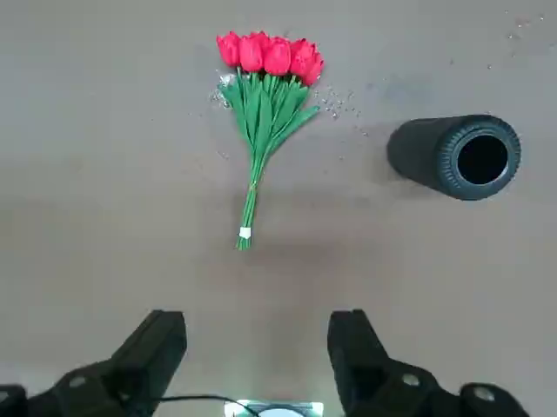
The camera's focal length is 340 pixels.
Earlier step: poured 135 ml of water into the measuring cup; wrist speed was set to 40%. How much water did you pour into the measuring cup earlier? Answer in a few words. 135 ml
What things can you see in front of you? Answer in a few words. Tulip bunch, dark cylindrical vase, gripper fingers, cable
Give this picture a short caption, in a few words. Gripper facing tulips and a vase
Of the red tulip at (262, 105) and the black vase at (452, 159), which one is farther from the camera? Depth comparison of the black vase at (452, 159) and the red tulip at (262, 105): the farther is the red tulip.
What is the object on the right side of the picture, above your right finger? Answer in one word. Vase
